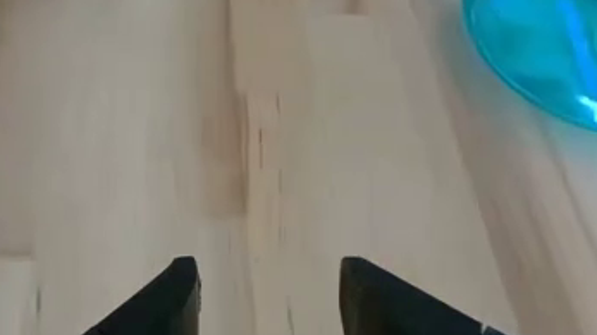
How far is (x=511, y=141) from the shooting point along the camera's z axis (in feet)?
1.01

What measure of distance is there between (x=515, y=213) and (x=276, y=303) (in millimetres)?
128

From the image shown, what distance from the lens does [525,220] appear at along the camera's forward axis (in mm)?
281

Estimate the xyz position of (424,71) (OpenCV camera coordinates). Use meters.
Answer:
(0.069, -0.054, 0.328)

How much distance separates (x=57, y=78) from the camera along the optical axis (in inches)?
10.92

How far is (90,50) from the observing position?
0.29 m

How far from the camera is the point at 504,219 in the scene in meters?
0.28

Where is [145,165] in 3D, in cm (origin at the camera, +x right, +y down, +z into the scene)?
(-7.3, -0.1, 25.8)

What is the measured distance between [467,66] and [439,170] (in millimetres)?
81

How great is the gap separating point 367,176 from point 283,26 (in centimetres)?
10.8

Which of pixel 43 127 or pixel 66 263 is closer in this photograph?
pixel 66 263

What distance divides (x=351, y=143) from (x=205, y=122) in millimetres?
74

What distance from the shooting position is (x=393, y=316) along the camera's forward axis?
8.3cm

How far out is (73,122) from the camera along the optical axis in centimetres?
26.4

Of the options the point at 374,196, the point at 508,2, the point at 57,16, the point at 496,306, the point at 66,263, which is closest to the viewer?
the point at 66,263

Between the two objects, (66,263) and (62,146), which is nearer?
(66,263)

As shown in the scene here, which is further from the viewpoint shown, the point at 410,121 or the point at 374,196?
the point at 410,121

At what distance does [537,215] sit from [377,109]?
0.306ft

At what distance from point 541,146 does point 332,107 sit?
111 millimetres

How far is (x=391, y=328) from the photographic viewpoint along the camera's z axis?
0.274ft

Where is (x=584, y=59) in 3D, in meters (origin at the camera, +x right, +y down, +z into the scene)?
(0.167, -0.064, 0.354)

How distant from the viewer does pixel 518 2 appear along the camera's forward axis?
0.37 meters

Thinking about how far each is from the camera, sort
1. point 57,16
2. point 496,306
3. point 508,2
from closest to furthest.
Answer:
point 496,306
point 57,16
point 508,2
